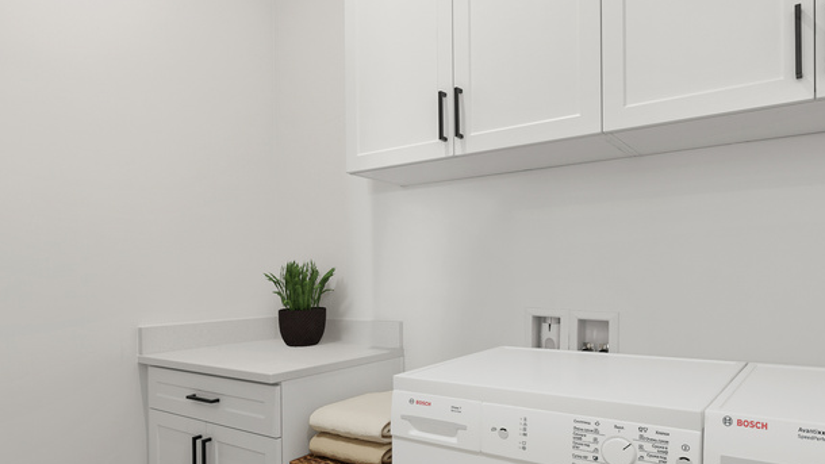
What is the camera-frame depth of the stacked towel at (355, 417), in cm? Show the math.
Edges: (309, 417), (391, 419)
Real size across the view ~ 22.3 cm
Size in the image = sqrt((391 - 309)**2 + (419 - 417)**2) = 82 px
Focal length ~ 600 px
Distance from the camera = focal length * real size / size in the image = 600 * 22.3 / 82 = 163.2 cm
